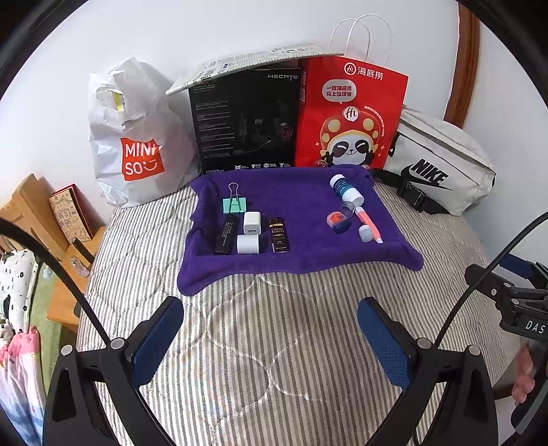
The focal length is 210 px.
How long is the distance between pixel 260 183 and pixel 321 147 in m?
0.152

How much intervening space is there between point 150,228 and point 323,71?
1.439ft

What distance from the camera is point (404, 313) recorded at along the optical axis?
0.847 feet

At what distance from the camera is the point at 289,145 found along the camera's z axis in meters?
0.418

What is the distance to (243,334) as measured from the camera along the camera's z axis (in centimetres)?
24.9

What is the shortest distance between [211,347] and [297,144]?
0.406 meters

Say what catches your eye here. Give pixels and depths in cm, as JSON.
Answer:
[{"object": "black box", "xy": [247, 120], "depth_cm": 36.2}, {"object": "red paper bag", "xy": [349, 113], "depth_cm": 35.2}, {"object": "dark box", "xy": [278, 234], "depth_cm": 33.4}, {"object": "green binder clip", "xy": [234, 204], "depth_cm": 37.0}, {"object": "black stick", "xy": [226, 234], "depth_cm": 33.1}, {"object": "purple towel", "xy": [301, 206], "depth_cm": 39.0}]

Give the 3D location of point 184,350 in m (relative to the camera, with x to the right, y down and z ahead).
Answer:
(-0.113, 0.147, 0.230)

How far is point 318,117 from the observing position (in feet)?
1.176

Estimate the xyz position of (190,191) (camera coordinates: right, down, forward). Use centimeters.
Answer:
(-17.4, -10.0, 42.5)

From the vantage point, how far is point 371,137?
15.40 inches

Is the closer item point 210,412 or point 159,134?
point 210,412

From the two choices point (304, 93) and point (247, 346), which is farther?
point (304, 93)

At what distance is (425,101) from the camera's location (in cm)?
38.5

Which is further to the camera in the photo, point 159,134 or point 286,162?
point 286,162

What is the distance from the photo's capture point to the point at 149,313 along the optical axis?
10.17 inches

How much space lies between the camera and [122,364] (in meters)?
0.052

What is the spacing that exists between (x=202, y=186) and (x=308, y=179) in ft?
0.701
